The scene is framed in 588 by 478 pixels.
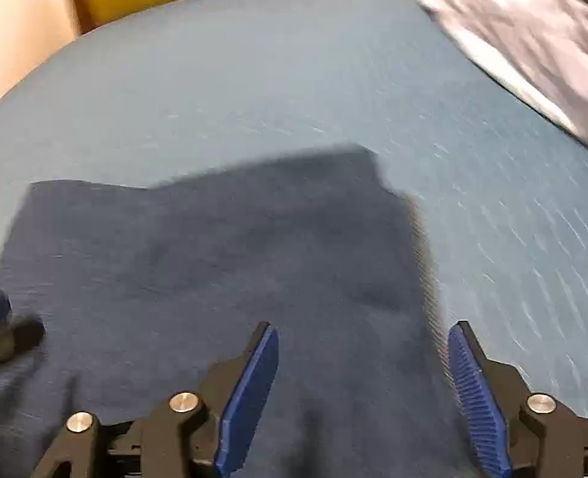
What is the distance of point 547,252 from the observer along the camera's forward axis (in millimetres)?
217

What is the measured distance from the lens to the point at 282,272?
0.656ft

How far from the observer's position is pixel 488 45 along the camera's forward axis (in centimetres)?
43.7

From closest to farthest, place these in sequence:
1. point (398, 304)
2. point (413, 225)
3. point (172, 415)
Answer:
point (172, 415), point (398, 304), point (413, 225)

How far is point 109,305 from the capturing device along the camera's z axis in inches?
7.94

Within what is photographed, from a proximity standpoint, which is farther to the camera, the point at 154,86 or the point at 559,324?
the point at 154,86

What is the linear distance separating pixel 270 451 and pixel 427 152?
0.886 ft

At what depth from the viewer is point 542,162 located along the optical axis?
0.288m

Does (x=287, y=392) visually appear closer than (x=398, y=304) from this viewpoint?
Yes

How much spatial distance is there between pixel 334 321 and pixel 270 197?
96 mm

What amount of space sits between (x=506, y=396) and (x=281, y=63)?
519 mm

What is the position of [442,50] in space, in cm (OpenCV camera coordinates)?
(22.3, -30.3, 50.6)

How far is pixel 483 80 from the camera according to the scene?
41.8 cm

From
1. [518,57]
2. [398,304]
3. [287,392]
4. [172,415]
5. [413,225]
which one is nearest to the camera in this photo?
[172,415]

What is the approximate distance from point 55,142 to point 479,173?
523mm

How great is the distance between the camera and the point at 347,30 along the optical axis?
601 mm

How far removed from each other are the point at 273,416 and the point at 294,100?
0.345m

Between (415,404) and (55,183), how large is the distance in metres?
0.339

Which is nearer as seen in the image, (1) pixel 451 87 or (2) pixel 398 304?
(2) pixel 398 304

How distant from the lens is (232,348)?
6.80 inches

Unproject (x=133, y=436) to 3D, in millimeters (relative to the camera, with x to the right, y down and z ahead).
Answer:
(-39, 44, 72)

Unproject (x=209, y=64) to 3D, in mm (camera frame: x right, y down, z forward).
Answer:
(-141, -267, 531)

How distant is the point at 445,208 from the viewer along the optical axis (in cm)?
25.8
